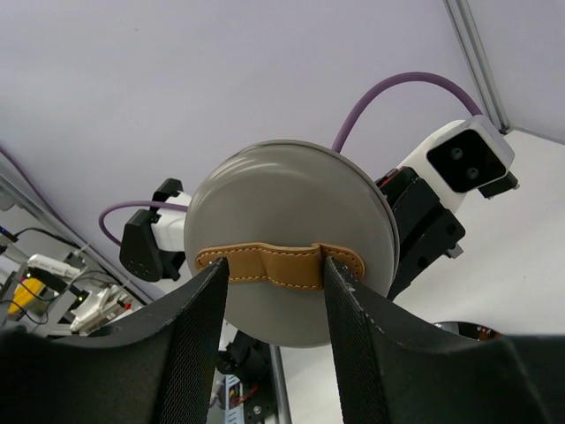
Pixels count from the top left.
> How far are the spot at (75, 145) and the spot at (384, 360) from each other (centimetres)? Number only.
86.0
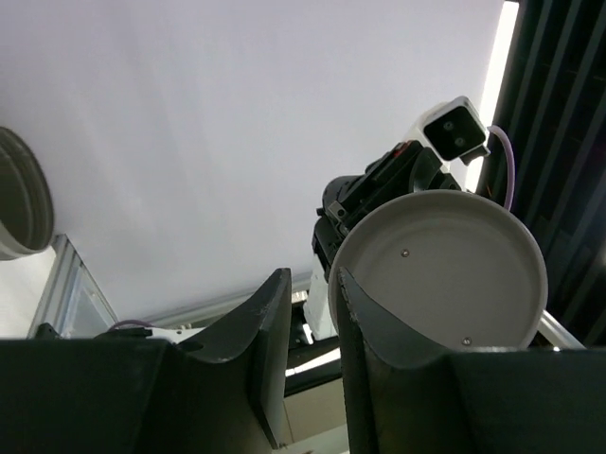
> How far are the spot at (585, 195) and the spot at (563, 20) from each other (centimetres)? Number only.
104.8
